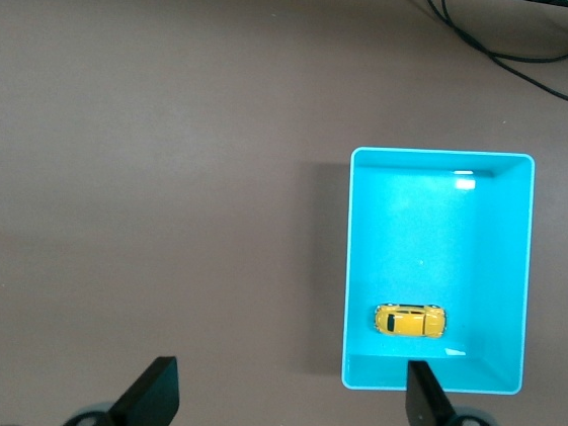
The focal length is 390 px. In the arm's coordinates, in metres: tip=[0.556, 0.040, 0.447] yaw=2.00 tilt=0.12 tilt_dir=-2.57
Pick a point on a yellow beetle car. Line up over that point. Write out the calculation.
Yellow beetle car: pixel (396, 320)
Where the gripper would land: (316, 264)
Error right in the picture ≈ 0.117 m
Error up in the picture ≈ -0.082 m
Picture right, in the arm's axes = (cos(yaw), sin(yaw)) = (cos(2.00), sin(2.00)) = (-0.416, 0.909)
Picture up, in the arm's axes = (-sin(yaw), cos(yaw)) = (-0.909, -0.416)
Move = error right * picture right + error up * picture up = 0.117 * (-0.416, 0.909) + (-0.082) * (-0.909, -0.416) = (0.026, 0.140) m
Goal = tip + move = (0.556, 0.040) + (0.026, 0.140) = (0.582, 0.180) m
Distance to move = sqrt(0.026^2 + 0.140^2) = 0.142 m
Lined up before the move (within 0.02 m)? 0.142 >= 0.02, so no
